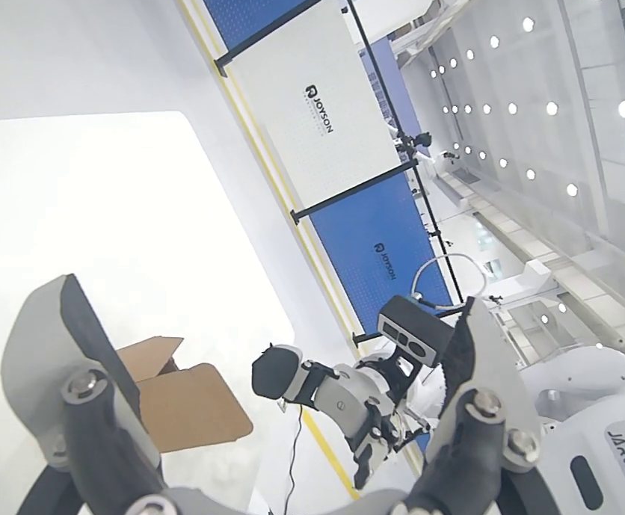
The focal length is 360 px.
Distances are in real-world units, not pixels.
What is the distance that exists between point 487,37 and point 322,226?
5113 mm

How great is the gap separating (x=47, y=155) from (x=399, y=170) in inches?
116.41

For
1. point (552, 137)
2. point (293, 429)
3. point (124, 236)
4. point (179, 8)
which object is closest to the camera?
point (124, 236)

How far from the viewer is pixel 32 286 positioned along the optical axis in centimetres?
32.2

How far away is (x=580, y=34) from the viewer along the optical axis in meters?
4.599

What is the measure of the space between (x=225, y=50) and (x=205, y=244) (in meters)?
2.960

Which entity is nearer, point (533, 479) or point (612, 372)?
point (533, 479)

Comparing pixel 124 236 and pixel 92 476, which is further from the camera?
pixel 124 236

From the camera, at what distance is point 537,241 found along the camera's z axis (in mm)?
6519

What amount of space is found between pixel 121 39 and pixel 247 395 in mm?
2037

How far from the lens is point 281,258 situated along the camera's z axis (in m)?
2.806

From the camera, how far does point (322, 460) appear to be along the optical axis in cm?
214.4

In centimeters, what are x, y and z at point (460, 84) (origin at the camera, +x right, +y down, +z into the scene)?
(265.2, -310.0, 670.7)

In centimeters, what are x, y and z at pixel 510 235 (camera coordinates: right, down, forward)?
(350.9, -38.0, 653.4)

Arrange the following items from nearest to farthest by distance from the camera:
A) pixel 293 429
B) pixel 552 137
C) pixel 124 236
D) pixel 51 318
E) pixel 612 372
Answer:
pixel 51 318 → pixel 124 236 → pixel 612 372 → pixel 293 429 → pixel 552 137

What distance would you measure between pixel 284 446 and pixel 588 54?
577.3 cm

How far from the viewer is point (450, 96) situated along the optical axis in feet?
22.344

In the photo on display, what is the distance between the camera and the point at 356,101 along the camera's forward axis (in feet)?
9.740

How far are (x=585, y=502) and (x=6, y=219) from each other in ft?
2.234

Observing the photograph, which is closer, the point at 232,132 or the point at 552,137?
the point at 232,132

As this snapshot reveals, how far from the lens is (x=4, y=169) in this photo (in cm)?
33.8

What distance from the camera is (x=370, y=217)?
3.293 m

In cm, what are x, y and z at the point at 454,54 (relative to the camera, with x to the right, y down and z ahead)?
(249.0, -355.6, 655.7)
